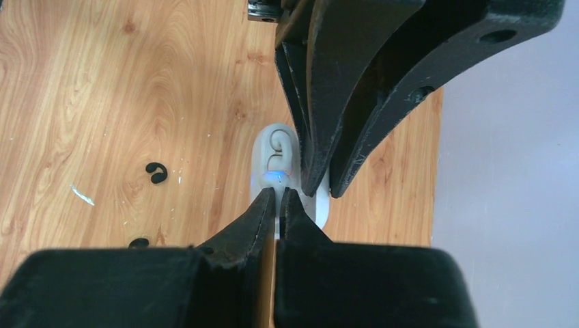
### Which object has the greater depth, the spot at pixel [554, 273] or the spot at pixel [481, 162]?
Looks like the spot at pixel [481, 162].

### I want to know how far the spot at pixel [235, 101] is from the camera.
I'd estimate 0.419 m.

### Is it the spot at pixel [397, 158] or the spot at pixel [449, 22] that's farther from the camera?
That's the spot at pixel [397, 158].

